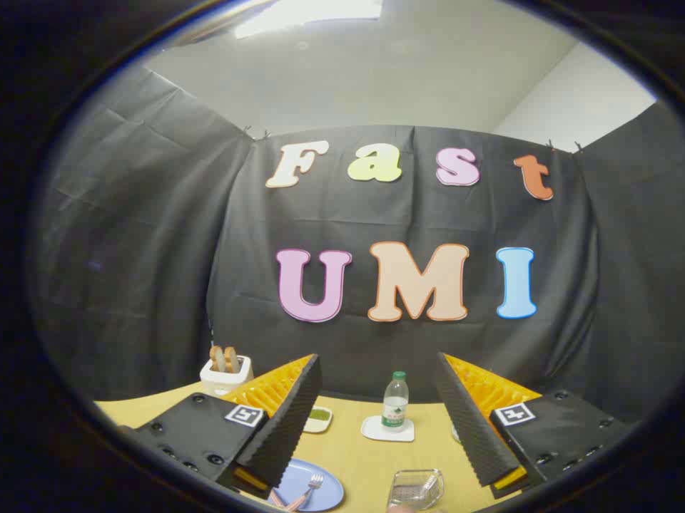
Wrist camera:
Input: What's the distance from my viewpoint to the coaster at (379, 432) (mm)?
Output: 437 mm.
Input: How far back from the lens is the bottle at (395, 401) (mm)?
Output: 446 mm.
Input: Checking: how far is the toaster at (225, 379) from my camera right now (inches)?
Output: 18 in.
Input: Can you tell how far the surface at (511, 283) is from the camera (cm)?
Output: 66 cm.
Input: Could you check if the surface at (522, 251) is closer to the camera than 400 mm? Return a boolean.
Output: False
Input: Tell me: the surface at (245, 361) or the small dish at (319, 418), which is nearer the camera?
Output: The small dish at (319, 418).
